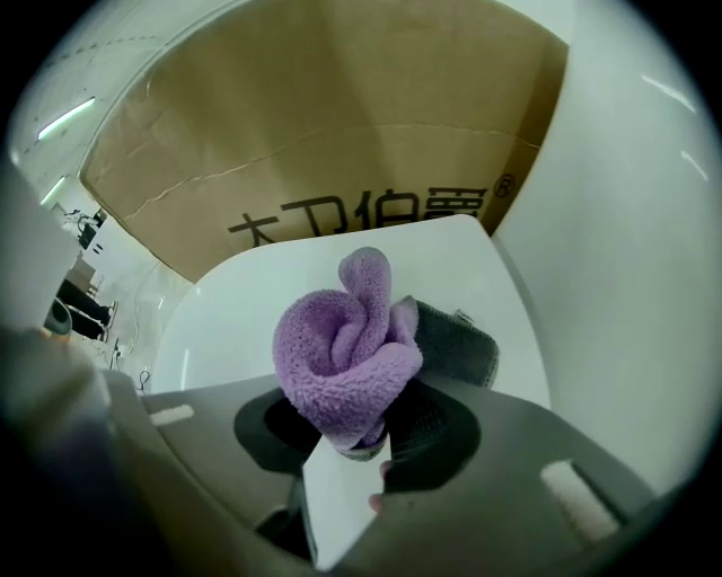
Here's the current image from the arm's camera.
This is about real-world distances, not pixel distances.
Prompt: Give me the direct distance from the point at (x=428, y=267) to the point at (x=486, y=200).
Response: approx 135 millimetres

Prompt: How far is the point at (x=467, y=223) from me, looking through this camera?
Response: Maybe 162 millimetres.

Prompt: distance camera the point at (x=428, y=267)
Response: Depth: 157 millimetres.

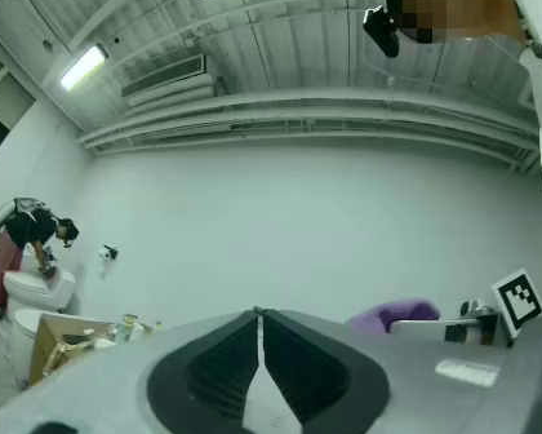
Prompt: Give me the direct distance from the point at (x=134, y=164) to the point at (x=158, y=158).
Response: approx 458 millimetres

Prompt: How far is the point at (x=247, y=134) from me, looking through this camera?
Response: Maybe 1839 millimetres.

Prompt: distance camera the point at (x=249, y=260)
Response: Depth: 1362 millimetres.

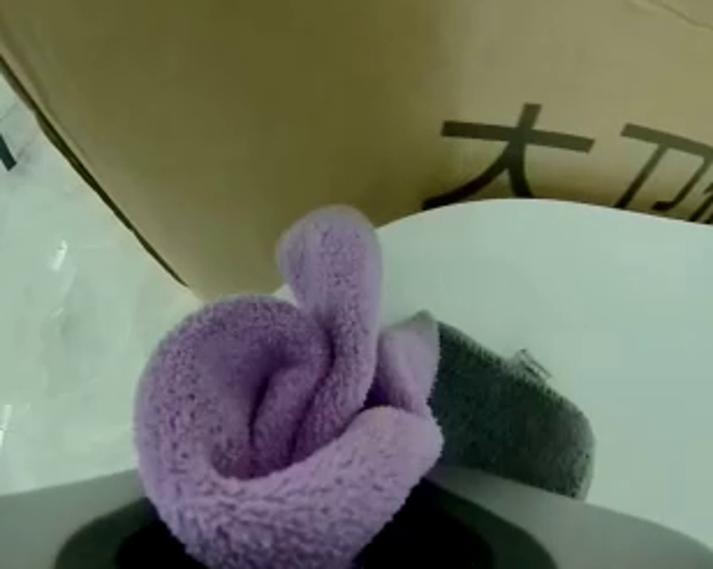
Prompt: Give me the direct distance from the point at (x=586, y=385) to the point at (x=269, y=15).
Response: approx 200 millimetres

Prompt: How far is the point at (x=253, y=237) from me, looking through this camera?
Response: Maybe 247 millimetres.

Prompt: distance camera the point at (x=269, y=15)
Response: Depth: 110 millimetres.

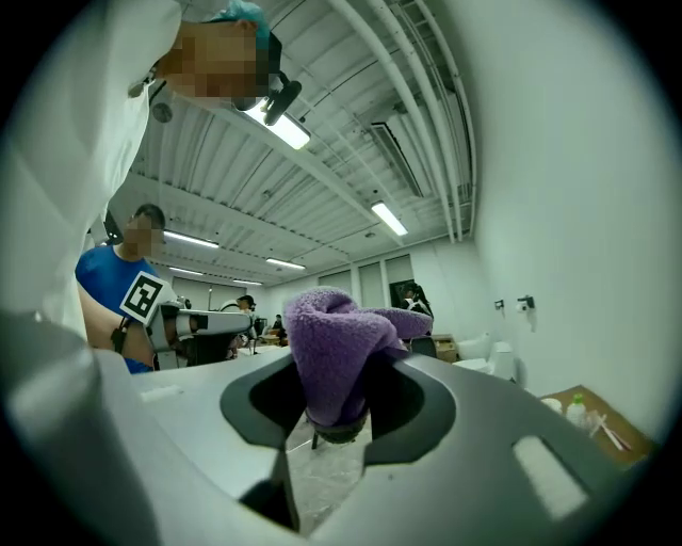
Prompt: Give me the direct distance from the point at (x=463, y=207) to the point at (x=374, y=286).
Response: approx 2893 millimetres

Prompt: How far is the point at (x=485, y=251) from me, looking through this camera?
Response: Maybe 2209 millimetres.

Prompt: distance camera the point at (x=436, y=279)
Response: Depth: 3362 millimetres.

